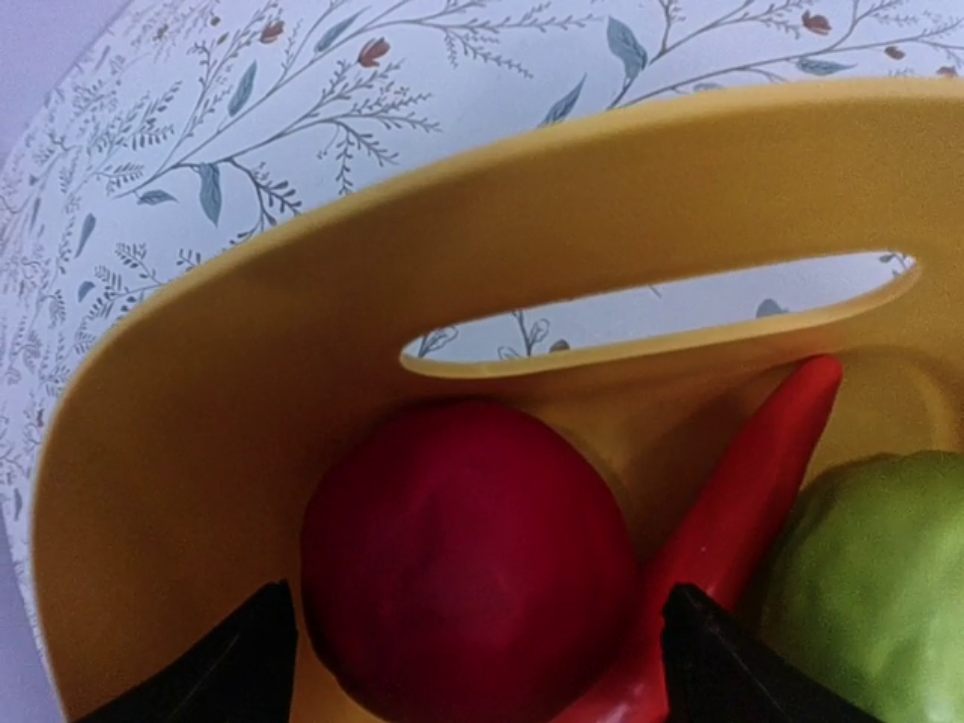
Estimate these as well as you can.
If a flashlight at the green apple were aimed straight at the red fruit @ x=470, y=580, which way across the photo would its beam point, left or right? -> left
Does a push to the left in the image carry the green apple toward or away from the red chili @ x=714, y=550? -> toward
In a horizontally mirrored copy of this shot, the red chili @ x=714, y=550 sits on which side of the red fruit @ x=470, y=580, left or right? -> left
Pulled directly away from the camera, would the green apple lead the way ahead of the red chili @ x=714, y=550? -> no
